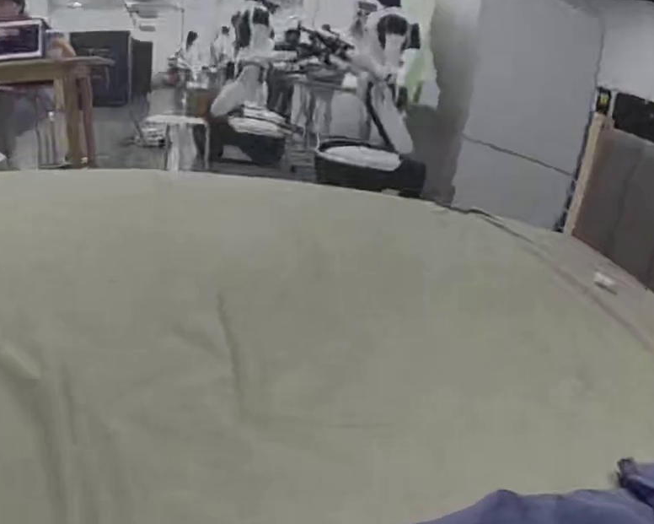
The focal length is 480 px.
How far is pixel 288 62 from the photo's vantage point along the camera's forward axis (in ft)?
11.520

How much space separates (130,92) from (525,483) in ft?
26.153

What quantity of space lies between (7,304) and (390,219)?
0.701 m

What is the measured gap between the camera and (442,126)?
3.546m

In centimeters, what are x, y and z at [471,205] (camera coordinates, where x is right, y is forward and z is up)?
(103.6, 343.5, 43.1)

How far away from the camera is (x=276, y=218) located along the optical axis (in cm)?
78.2

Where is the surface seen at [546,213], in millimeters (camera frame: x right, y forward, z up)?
(1665, 3520, 435)

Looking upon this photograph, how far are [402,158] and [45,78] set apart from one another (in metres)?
2.206

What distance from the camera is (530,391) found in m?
0.459

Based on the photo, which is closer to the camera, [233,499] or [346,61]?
[233,499]

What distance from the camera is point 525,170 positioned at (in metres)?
3.374

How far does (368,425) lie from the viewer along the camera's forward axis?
342 millimetres

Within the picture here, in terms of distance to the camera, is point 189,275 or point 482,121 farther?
point 482,121

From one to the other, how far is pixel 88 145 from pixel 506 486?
231.6 cm

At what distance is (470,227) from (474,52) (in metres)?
2.559

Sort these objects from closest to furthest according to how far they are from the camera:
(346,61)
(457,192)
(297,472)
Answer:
1. (297,472)
2. (346,61)
3. (457,192)

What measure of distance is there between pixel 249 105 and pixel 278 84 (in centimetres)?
29.3

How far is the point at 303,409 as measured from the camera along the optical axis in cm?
33.9

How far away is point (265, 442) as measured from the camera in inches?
11.67

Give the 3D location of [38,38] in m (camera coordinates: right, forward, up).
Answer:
(-1.009, 1.557, 0.954)

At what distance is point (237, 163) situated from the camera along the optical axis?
12.048ft

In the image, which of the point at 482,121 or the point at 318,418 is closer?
the point at 318,418

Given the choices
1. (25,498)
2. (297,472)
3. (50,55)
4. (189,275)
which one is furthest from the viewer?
(50,55)
